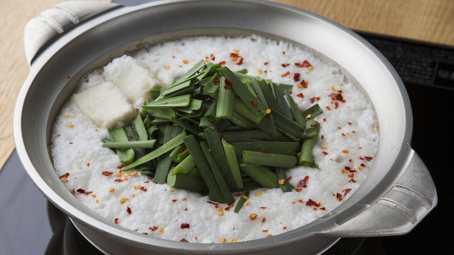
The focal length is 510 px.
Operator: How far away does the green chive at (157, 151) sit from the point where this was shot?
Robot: It's about 338 millimeters away.
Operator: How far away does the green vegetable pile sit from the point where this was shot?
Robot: It's about 337 millimeters away.
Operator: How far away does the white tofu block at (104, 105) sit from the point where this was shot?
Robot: It's about 365 millimeters away.
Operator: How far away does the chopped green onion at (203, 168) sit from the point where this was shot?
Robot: It's about 326 millimeters away.
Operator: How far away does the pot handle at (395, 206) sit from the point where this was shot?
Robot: It's about 278 millimeters away.
